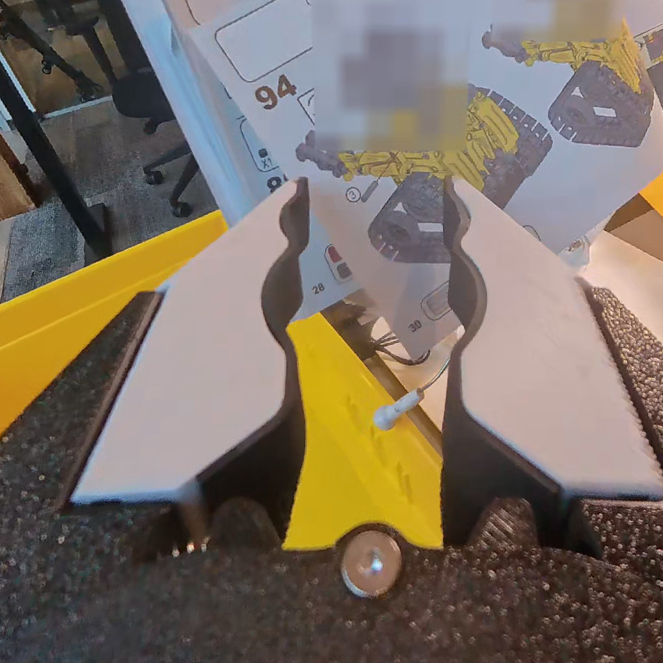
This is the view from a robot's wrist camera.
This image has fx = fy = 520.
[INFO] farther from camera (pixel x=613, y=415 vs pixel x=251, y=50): pixel x=251, y=50
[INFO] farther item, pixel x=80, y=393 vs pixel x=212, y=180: pixel x=212, y=180
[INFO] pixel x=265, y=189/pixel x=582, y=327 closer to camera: pixel x=582, y=327
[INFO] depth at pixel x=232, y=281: 0.099 metres
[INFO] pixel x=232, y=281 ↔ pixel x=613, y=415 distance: 0.067 metres
